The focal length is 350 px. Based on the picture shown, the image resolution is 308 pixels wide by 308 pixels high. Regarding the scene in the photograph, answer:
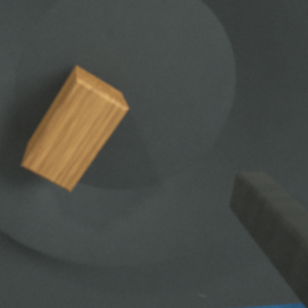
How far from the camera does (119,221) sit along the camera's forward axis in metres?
0.215

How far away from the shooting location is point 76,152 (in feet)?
0.535

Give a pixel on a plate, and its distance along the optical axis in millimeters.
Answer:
[155, 25], 176 millimeters

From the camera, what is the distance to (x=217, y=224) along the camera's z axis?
0.221 metres

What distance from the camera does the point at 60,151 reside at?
0.161m

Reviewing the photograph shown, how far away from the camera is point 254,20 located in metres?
0.182

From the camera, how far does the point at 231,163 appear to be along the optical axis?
214 millimetres

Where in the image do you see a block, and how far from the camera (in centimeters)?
[74, 128], 15.8 centimeters
